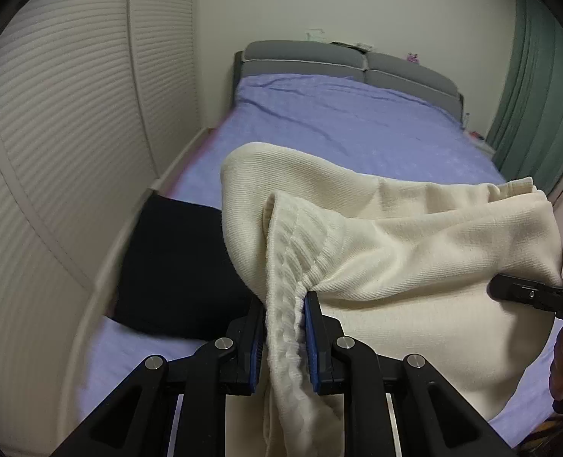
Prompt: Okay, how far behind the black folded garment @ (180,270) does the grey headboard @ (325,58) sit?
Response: Approximately 102.6 centimetres.

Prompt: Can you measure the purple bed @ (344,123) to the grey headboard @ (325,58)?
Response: Approximately 87.3 centimetres.

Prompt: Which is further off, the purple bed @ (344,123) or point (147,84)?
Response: Point (147,84).

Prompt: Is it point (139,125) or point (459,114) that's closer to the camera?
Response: Point (139,125).

